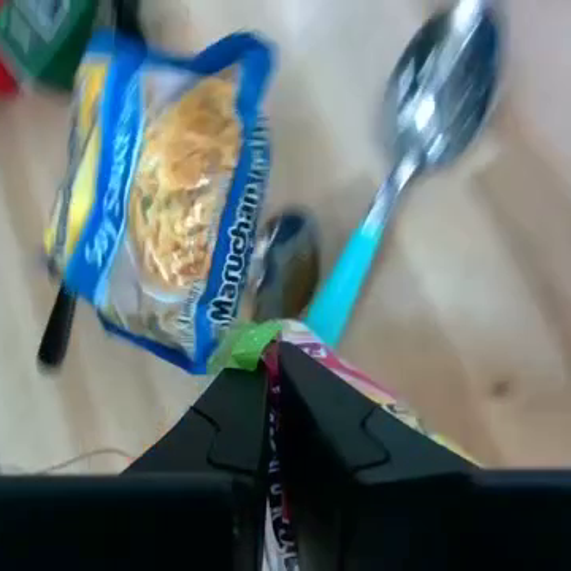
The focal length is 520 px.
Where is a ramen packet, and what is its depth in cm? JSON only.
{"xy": [156, 216], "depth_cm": 19.6}
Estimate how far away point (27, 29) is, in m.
0.28
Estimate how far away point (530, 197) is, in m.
0.18
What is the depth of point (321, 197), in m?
0.22
